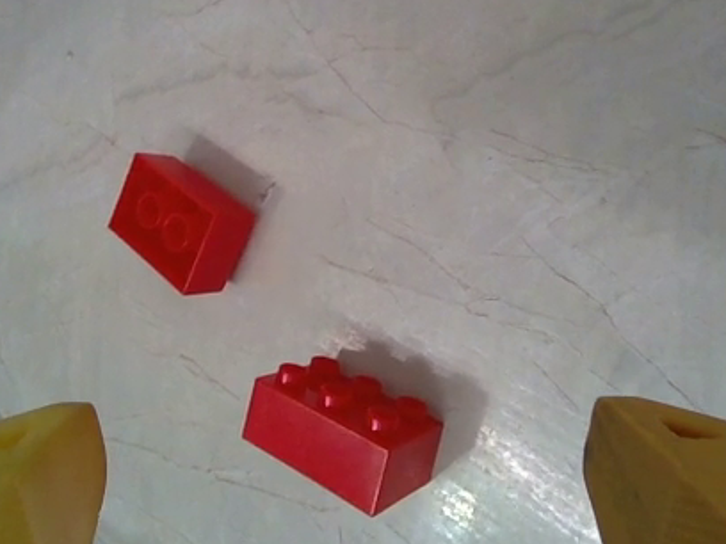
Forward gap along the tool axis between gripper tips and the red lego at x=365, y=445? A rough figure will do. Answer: Around 6 cm.
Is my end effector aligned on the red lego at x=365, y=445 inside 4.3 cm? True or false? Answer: False.
